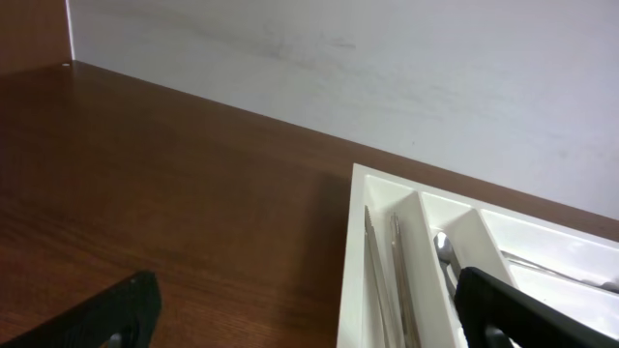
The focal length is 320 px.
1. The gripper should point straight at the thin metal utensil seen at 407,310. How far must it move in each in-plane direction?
Right: 9.7 cm, then down: 18.6 cm.
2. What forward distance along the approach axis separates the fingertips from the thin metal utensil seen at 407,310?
14.9 cm.
